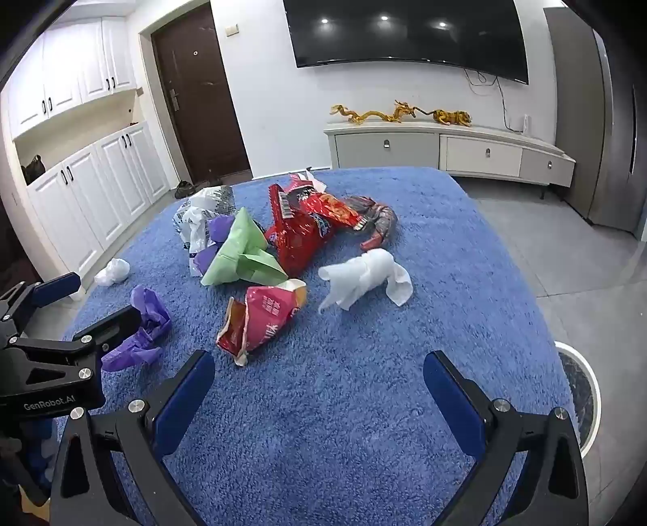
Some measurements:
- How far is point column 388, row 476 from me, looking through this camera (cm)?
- Estimated at 9.9 centimetres.
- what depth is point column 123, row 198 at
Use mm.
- Maybe 1565 millimetres.
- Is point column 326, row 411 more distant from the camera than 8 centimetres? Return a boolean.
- True
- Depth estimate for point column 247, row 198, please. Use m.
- Roughly 0.386 metres from the viewpoint.
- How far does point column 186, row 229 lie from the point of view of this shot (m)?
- 0.244 metres.
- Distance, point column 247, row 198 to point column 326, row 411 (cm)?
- That's roughly 35.3 centimetres.
